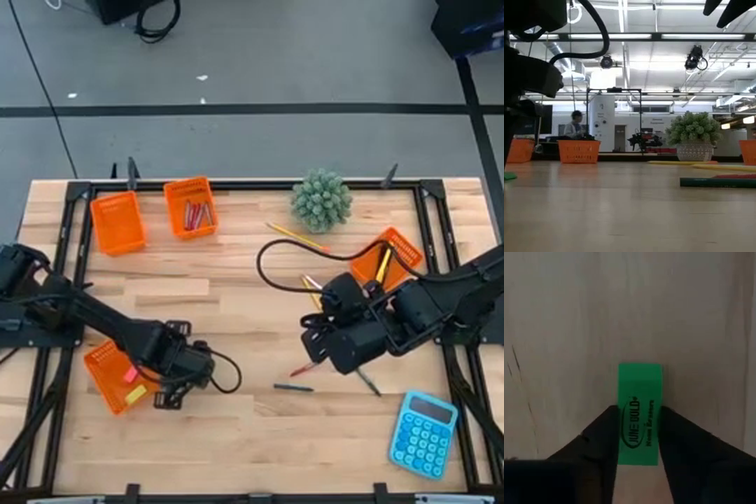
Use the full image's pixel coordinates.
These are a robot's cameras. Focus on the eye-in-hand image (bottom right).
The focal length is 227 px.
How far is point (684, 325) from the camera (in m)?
0.10
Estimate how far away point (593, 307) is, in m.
0.10
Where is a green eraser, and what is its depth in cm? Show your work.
Position in the image: (640, 413)
Opposite edges: (640, 362), (640, 465)
Apparent size = 465 − 362 = 103 px
Physical size ≈ 4.4 cm
Distance from the camera = focal length × physical size ÷ apparent size = 227 × 4.4 ÷ 103 = 9.7 cm
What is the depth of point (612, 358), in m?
0.10
